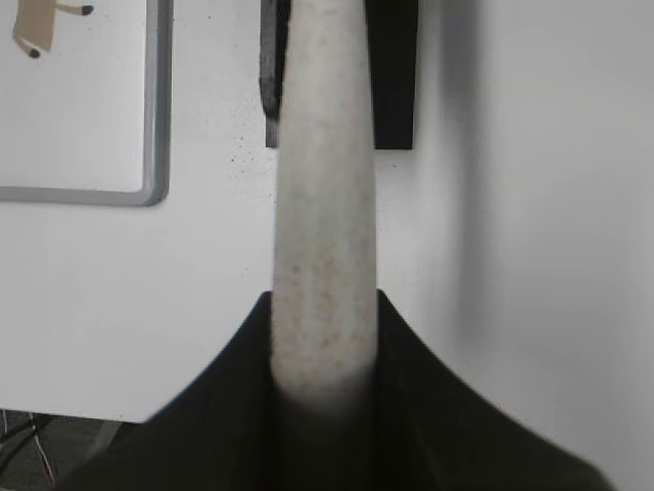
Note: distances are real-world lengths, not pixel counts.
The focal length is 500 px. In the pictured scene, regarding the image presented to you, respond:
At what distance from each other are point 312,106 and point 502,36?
0.198 metres

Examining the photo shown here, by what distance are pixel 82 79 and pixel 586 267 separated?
0.936ft

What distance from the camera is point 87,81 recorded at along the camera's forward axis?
0.277m

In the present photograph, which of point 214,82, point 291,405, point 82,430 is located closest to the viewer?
point 291,405

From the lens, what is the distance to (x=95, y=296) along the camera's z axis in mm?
292

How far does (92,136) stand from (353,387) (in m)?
0.245

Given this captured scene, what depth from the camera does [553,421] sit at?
0.265 meters

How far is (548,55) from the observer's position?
0.251 m

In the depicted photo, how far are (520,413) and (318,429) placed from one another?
215mm

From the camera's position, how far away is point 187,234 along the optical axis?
28.2 centimetres

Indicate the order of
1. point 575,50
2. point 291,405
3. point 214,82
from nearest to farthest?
1. point 291,405
2. point 575,50
3. point 214,82

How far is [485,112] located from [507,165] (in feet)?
0.096

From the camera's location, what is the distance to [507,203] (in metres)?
0.259

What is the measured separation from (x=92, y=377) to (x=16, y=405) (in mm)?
53

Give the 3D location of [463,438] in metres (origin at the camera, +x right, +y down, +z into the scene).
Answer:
(0.017, 0.027, 0.064)

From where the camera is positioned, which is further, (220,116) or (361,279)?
(220,116)

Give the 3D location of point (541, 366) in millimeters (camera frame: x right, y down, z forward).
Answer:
(111, 73, 263)

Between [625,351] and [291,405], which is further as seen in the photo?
[625,351]

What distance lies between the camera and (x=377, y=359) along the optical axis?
0.095 metres

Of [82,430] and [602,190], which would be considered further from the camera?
[82,430]

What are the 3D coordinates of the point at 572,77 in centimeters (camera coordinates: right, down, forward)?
(12.1, -7.4, 25.1)

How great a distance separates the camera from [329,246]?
0.296 ft

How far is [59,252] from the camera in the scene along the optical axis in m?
0.292
